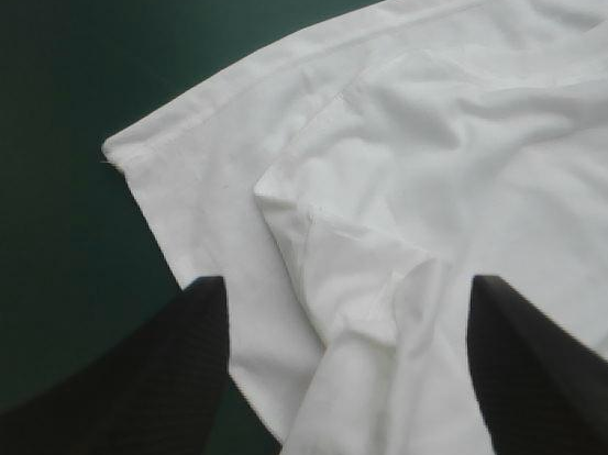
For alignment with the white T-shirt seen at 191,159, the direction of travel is left.
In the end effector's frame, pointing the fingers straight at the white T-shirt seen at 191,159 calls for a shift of 9 cm to the left and 4 cm down.
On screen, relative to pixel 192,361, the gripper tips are higher.
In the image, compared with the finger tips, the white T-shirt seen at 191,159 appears higher.
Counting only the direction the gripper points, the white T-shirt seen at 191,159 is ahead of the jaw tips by 21 cm.
